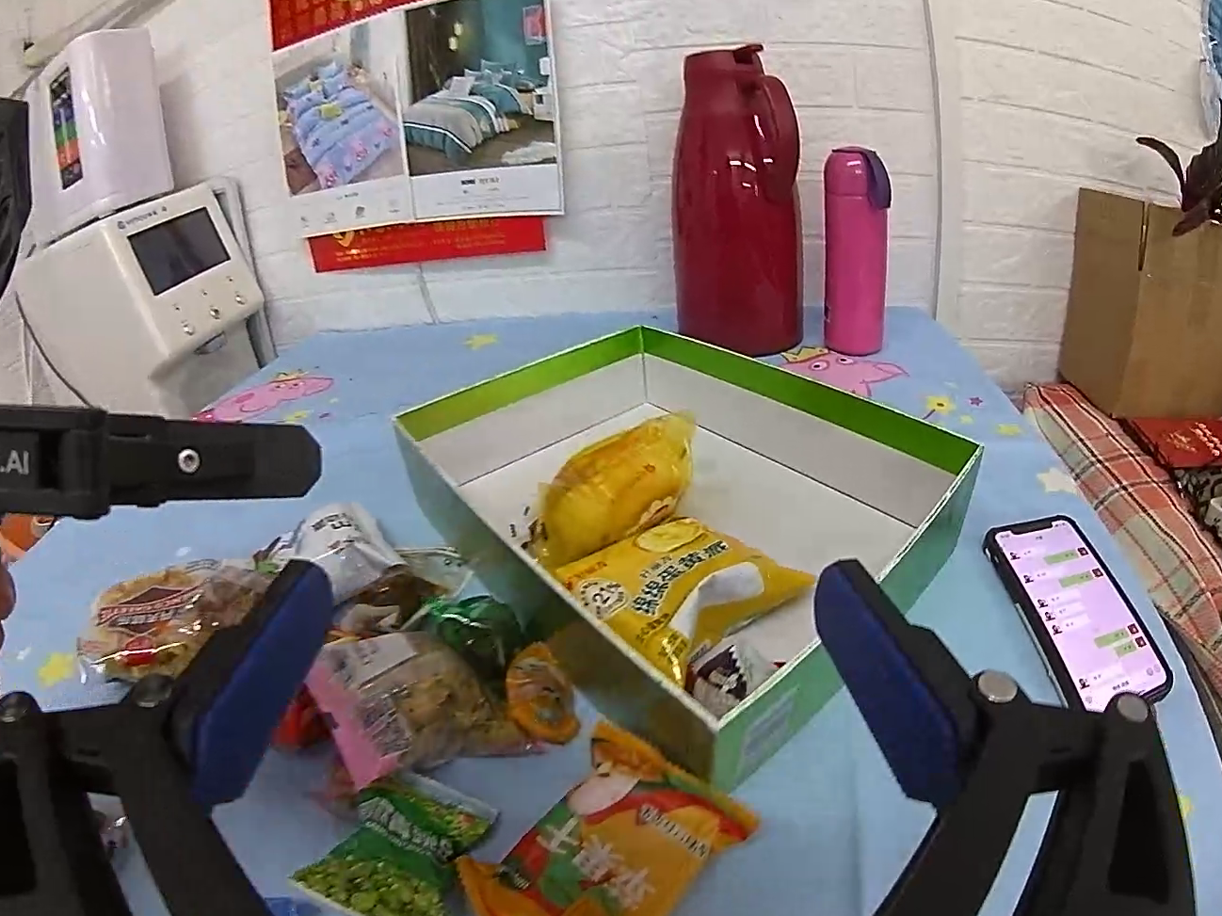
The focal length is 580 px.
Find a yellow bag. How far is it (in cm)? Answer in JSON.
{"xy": [619, 486], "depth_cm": 27.9}
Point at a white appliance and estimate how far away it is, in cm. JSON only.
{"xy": [143, 308], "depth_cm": 58.7}
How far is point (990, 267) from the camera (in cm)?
54.7
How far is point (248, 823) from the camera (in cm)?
16.8
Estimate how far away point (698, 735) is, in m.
0.150
